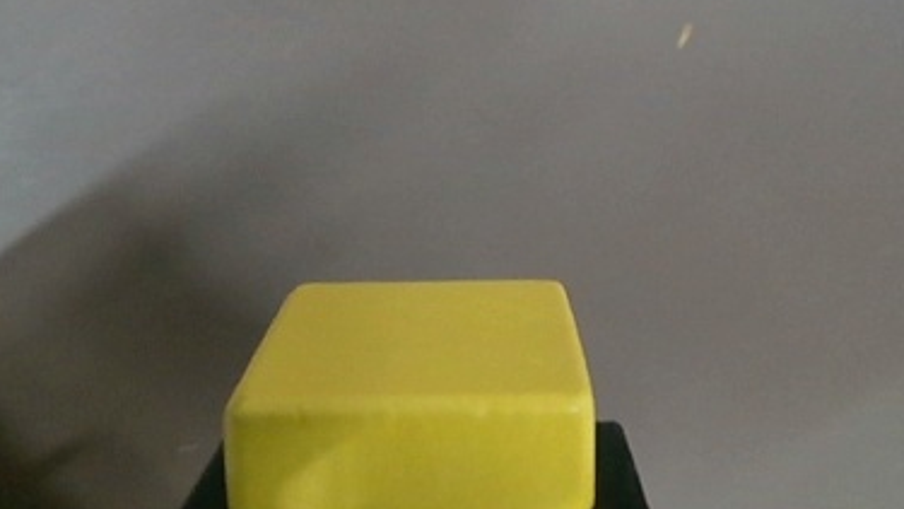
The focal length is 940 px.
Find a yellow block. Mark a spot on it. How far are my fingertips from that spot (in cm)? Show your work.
Where the fingertips would meet: pixel (424, 469), depth ≈ 16.4 cm
Yellow block: pixel (408, 425), depth ≈ 11.8 cm
Ahead = object depth - fingertip depth = 11.8 - 16.4 = -4.6 cm
Right of the fingertips ≈ 0.1 cm
Down from the fingertips ≈ -2.2 cm
Total distance = √(ahead² + right² + down²) = √((-4.6)² + 0.1² + (-2.2)²) = 5.1 cm
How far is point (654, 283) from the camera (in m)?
0.44
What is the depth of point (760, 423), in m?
0.47
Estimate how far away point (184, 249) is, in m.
0.42
